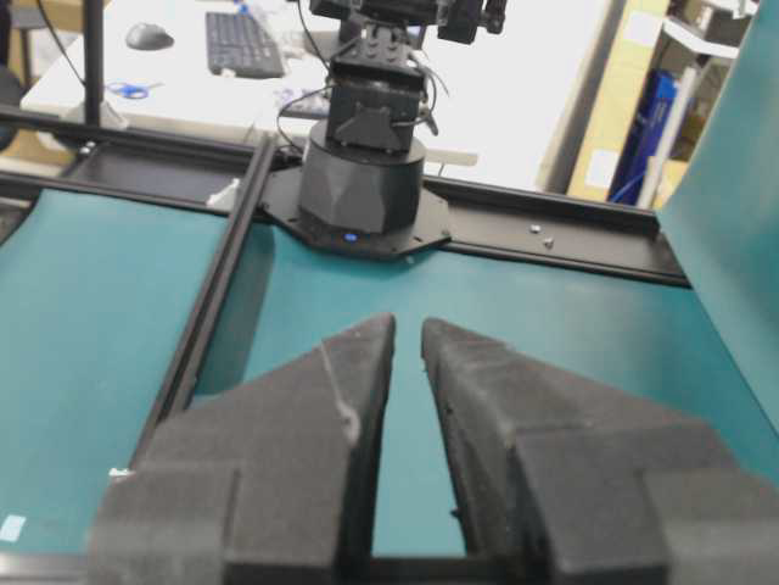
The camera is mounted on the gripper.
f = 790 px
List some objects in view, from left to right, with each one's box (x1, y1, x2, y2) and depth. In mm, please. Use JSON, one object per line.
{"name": "blue scissors", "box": [106, 82, 163, 100], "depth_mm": 1170}
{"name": "black computer mouse", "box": [125, 23, 174, 50], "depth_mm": 1335}
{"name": "black computer keyboard", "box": [206, 12, 285, 79], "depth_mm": 1383}
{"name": "cardboard box", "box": [568, 0, 669, 201], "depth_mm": 2295}

